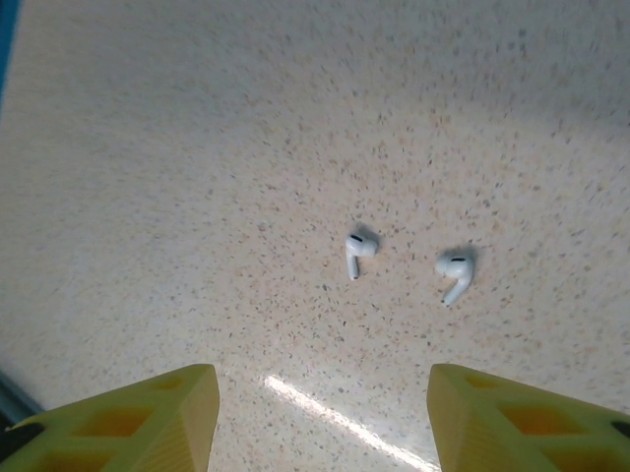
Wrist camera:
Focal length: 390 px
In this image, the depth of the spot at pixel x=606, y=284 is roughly 8.2 inches.
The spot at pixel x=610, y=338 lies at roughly 8.2 inches from the camera.
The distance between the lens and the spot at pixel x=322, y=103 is 11.5 inches.
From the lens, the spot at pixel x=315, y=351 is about 11.3 inches away.
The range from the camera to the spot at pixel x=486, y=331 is 9.2 inches.
